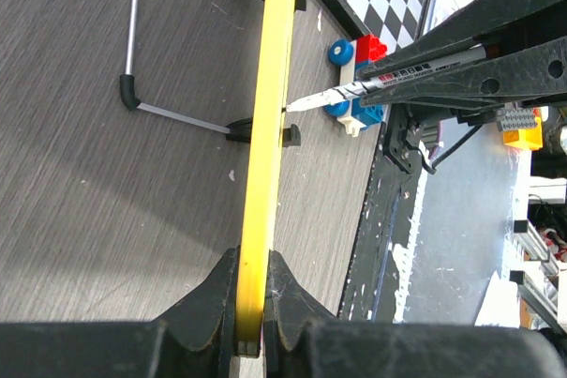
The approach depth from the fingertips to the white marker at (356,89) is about 139 mm.
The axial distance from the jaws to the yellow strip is 31 mm.
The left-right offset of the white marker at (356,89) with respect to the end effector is 66 mm right.
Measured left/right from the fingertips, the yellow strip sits 9 mm right.
